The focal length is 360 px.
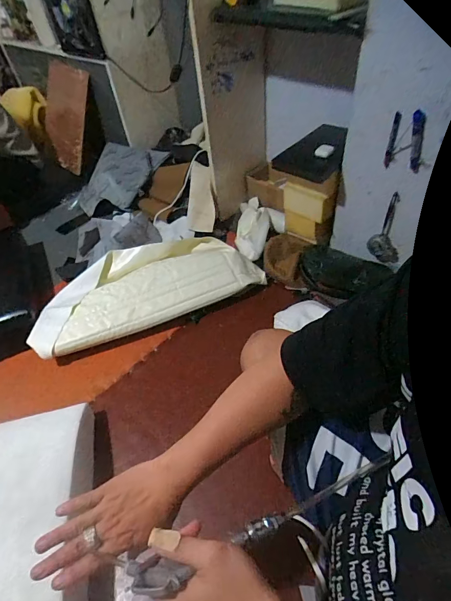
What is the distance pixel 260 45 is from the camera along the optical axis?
3.747ft

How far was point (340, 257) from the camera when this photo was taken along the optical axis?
1.128m

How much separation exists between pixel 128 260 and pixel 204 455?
866mm

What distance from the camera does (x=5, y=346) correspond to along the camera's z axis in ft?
3.401

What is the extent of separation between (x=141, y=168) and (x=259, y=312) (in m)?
0.814

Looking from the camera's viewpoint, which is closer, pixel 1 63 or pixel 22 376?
pixel 22 376

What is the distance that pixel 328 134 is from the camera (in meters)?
1.114

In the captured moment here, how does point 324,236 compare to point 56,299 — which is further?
point 324,236

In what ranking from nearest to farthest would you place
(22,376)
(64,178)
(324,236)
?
(22,376) → (324,236) → (64,178)

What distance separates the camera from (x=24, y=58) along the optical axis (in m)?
1.768

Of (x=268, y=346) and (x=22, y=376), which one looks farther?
(x=22, y=376)

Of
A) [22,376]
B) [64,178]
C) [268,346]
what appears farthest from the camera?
[64,178]

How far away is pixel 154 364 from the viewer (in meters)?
1.023

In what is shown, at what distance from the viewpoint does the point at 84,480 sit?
2.337 ft

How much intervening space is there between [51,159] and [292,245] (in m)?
1.135

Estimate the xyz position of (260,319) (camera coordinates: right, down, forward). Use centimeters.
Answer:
(11.0, 6.0, 112.2)

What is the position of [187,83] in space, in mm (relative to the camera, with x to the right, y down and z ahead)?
(-132, -756, 1246)

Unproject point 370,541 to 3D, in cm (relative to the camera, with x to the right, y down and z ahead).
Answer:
(15.0, 24.9, 37.0)

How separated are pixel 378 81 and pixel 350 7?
0.640 ft

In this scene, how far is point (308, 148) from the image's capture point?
3.551 feet

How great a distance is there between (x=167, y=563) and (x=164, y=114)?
155.0 centimetres

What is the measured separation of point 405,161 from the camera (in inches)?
37.35

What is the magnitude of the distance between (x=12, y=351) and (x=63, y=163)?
3.118ft
